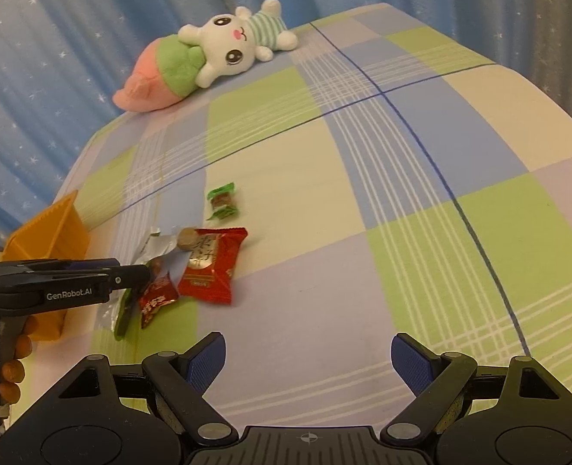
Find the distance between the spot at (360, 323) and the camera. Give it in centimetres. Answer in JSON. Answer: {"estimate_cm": 19.5}
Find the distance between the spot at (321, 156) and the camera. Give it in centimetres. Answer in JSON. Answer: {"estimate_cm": 30.4}
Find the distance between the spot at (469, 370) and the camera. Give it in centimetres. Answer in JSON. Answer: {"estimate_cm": 7.4}
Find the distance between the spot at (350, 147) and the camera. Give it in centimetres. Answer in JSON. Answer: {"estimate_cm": 29.7}
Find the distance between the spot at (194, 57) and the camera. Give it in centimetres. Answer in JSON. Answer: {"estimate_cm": 48.3}
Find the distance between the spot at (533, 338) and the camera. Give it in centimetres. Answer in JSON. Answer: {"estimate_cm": 14.0}
